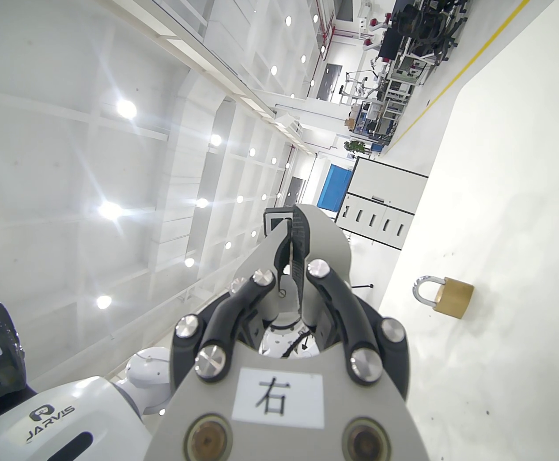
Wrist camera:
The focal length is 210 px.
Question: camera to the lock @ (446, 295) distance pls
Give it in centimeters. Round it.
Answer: Maybe 25 centimeters.

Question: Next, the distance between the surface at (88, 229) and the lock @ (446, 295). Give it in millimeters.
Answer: 3532 millimeters

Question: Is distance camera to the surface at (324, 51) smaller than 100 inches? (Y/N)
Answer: N

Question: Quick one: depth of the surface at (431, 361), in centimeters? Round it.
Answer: Approximately 27 centimeters.

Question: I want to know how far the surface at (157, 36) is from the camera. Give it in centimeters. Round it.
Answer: Somewhere near 224 centimeters.

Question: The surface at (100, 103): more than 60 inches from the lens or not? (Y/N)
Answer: Y

